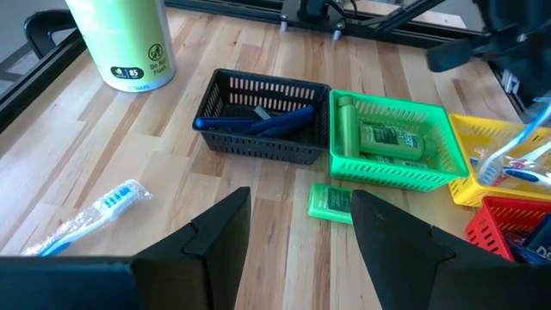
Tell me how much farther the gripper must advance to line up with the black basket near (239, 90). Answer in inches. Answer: ~11.9 in
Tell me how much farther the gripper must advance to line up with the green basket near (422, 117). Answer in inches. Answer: ~11.0 in
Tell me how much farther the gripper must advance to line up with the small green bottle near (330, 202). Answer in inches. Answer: ~6.8 in
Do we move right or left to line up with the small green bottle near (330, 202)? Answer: right
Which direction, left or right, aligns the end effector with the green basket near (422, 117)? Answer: right
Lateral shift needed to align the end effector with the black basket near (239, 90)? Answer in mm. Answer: left 64 mm
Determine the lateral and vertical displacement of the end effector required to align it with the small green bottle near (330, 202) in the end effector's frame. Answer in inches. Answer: right 1.8 in and down 3.7 in
